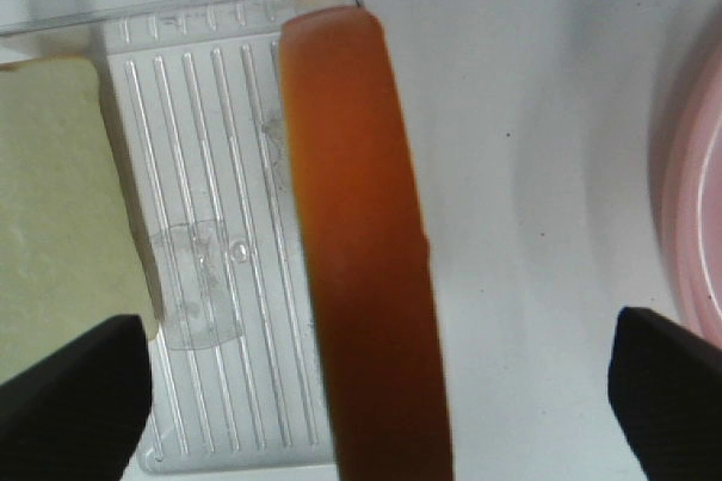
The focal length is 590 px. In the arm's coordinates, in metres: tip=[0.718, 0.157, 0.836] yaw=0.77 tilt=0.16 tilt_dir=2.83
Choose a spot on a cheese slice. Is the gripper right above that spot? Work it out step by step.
Cheese slice: pixel (69, 263)
Going straight down, the gripper lands at: (378, 353)
Gap right in the image ≈ -0.102 m
Gap up in the image ≈ -0.007 m, ignoring height (the point only appears above the landing spot because of the viewpoint)
Image right, in the arm's axes = (cos(yaw), sin(yaw)) = (cos(0.77), sin(0.77)) = (0.718, 0.696)
Image up, in the arm's axes = (-sin(yaw), cos(yaw)) = (-0.696, 0.718)
Move = gap right × image right + gap up × image up = -0.102 × (0.718, 0.696) + (-0.007) × (-0.696, 0.718) = (-0.068, -0.076) m
Target = tip + move = (0.718, 0.157) + (-0.068, -0.076) = (0.650, 0.081) m
Distance to move = √((-0.068)² + (-0.076)²) = 0.102 m
Lined up (within 0.02 m)? 0.102 ≥ 0.02, so no
